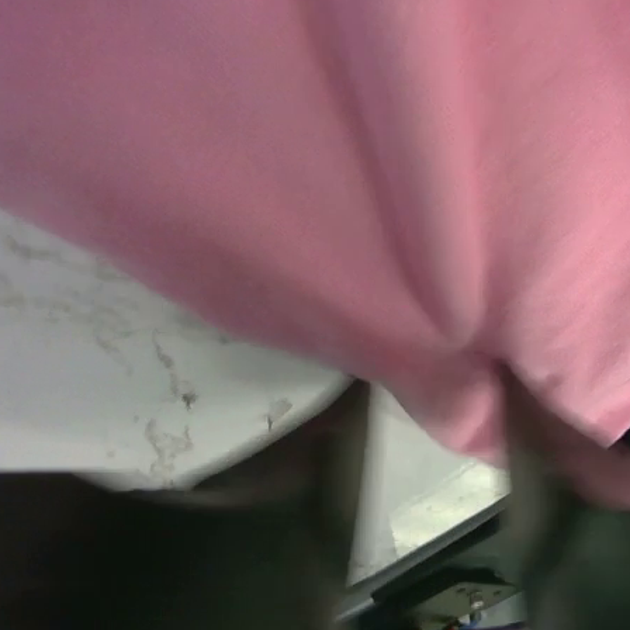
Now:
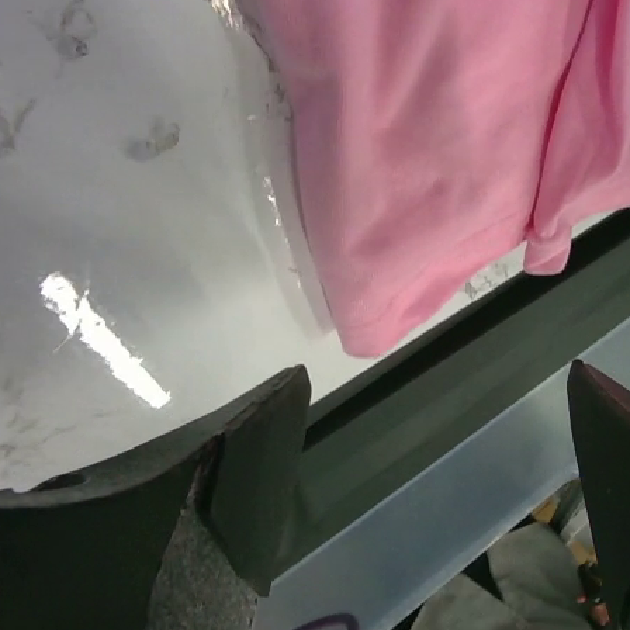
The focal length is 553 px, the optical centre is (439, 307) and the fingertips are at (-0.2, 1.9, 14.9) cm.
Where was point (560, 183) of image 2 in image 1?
out of view
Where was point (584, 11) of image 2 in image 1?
out of view
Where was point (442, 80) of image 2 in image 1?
[511, 300]
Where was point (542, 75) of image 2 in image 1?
out of view
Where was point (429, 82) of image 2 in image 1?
[496, 306]
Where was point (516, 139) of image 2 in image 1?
out of view
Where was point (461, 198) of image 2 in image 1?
[593, 372]
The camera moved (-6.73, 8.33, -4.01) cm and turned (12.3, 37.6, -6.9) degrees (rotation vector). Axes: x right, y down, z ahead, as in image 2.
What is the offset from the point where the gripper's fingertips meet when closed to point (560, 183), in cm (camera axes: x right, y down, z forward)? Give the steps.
In image 1: out of view, so can't triangulate
Depth ≈ 19.8 cm
Right of the camera = (x - centre x) × depth / focal length = (560 - 439) × 19.8 / 553 = 4.3 cm
Down from the camera = (y - centre y) × depth / focal length = (183 - 307) × 19.8 / 553 = -4.4 cm
Offset = (right, down, depth) - fingertips = (4.3, -4.4, 19.8) - (-0.2, 1.9, 14.9) = (4.5, -6.3, 4.9) cm
Would the fingertips close on that exact spot? no
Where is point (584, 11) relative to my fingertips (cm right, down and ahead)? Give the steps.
In image 1: out of view, so can't triangulate
Depth ≈ 16.9 cm
Right of the camera = (x - centre x) × depth / focal length = (584 - 439) × 16.9 / 553 = 4.4 cm
Down from the camera = (y - centre y) × depth / focal length = (11 - 307) × 16.9 / 553 = -9.0 cm
Offset = (right, down, depth) - fingertips = (4.4, -9.0, 16.9) - (-0.2, 1.9, 14.9) = (4.6, -10.9, 2.0) cm
Would the fingertips close on that exact spot? no
